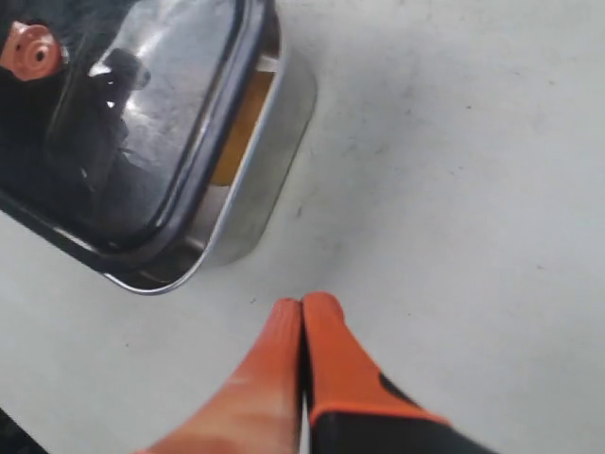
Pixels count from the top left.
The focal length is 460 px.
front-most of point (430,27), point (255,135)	point (255,135)
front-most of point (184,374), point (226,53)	point (226,53)
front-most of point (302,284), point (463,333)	point (463,333)
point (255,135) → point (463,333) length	12.8 centimeters
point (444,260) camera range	21.8 centimeters
